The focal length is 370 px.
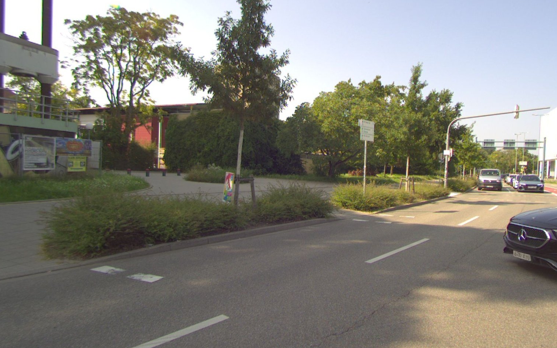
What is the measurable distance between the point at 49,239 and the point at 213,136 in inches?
1125

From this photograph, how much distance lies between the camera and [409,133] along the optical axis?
17.7m

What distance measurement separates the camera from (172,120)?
36035mm

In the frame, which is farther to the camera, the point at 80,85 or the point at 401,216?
the point at 80,85

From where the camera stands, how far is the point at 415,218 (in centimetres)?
1168

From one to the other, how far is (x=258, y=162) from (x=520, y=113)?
69.5 ft

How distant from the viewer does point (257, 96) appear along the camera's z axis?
877 cm

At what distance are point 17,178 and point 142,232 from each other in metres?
9.24

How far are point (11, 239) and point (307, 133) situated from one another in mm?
22120

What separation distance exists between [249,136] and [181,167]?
7662 millimetres

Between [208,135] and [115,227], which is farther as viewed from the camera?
[208,135]

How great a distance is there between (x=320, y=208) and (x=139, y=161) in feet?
116

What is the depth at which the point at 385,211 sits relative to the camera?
13.6 metres

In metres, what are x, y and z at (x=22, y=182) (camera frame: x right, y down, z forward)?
(-8.40, 0.27, 12.37)

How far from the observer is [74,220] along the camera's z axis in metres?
6.01

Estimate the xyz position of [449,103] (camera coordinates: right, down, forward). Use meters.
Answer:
(36.31, -14.27, 76.53)

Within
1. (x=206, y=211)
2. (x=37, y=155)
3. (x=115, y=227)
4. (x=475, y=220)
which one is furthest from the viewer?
(x=37, y=155)

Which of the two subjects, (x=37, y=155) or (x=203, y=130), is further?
(x=203, y=130)

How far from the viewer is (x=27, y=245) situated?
21.1 ft

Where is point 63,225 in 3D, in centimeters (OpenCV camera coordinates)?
(-352, 82, 614)

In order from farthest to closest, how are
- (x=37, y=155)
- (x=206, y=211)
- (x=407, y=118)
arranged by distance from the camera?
(x=407, y=118) > (x=37, y=155) > (x=206, y=211)

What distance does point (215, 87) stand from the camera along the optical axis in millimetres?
8129

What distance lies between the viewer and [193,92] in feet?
26.9
